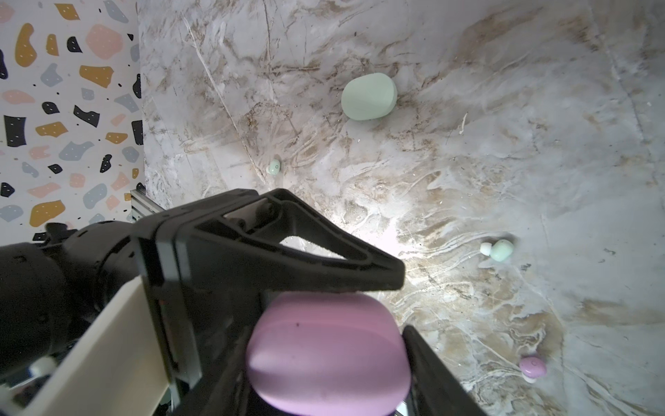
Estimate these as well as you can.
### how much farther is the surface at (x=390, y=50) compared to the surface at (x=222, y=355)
174 millimeters

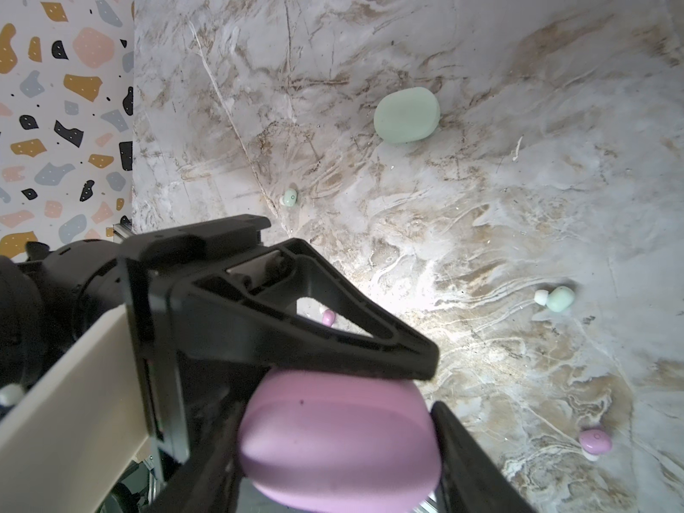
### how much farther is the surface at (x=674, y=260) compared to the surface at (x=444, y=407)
120 millimeters

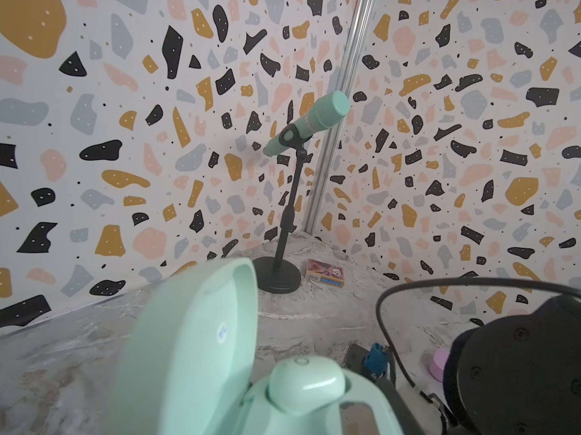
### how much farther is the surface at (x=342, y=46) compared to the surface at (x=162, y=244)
211 millimeters

